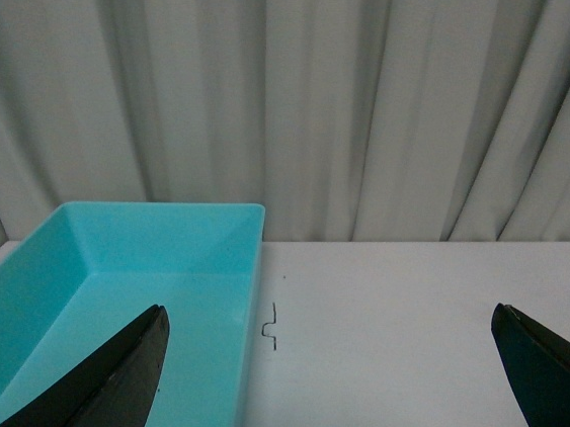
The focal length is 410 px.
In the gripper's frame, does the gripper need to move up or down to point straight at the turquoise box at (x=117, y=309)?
Move down.
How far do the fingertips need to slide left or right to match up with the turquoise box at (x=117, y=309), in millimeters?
205 mm left or so.
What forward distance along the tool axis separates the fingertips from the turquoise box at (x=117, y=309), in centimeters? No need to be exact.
That'd be 28 cm.
